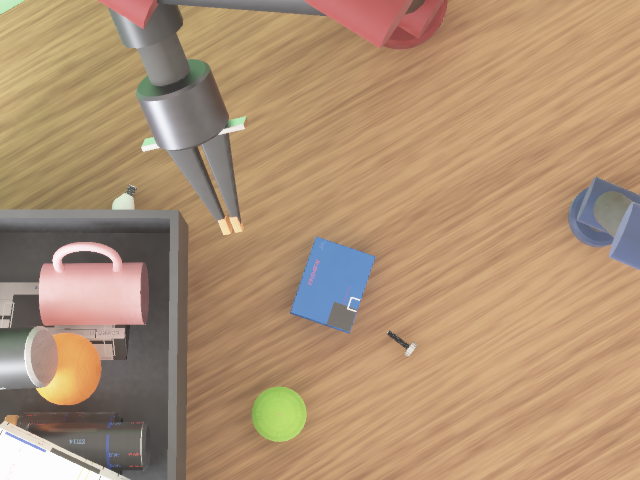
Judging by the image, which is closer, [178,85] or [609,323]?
[178,85]

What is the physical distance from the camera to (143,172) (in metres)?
2.31

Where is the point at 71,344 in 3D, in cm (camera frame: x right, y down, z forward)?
(-27.1, 11.4, 215.6)

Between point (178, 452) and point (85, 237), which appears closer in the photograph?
point (178, 452)

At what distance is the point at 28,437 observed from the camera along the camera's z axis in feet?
6.85

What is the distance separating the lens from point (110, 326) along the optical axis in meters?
2.22

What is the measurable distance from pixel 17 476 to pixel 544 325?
2.101 feet

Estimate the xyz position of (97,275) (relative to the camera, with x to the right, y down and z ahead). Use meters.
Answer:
(-0.245, 0.039, 2.175)

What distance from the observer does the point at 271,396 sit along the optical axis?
223.5cm

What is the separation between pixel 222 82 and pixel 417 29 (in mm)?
254

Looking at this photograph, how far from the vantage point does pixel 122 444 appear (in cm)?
214.3

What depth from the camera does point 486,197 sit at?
2.31 m

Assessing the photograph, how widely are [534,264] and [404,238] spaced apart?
15.4cm

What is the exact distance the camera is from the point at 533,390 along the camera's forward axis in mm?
2288

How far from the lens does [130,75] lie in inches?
91.32

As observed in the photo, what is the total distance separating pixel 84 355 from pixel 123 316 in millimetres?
62
